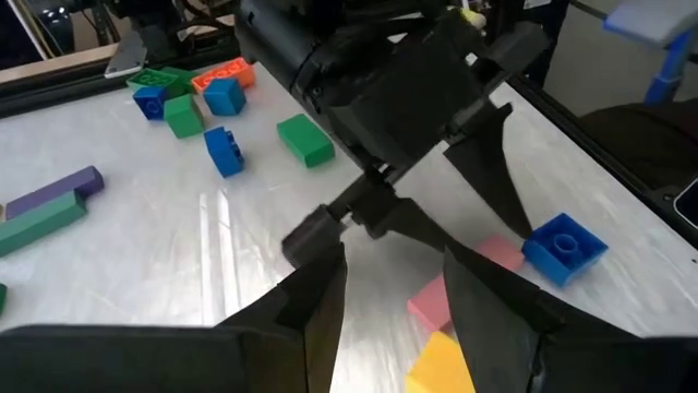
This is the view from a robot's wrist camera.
**Question:** What's the distance from my viewpoint to point <365, 347>? [centimeters] No need to be exact.
**Answer:** 21 centimeters

**Question:** which one closer to camera, point <139, 231> or point <321, 120>?
**Answer:** Point <321, 120>

**Question:** Of point <557, 272> and point <429, 162>, which one is farther from the camera?
**Answer:** Point <429, 162>

**Question:** closest to cam between point <617, 181> and point <525, 111>?
**Answer:** Point <617, 181>

**Question:** Quick check: how far is point <525, 111> from point <365, 347>? [centimeters] No need to be exact.
**Answer:** 26 centimeters

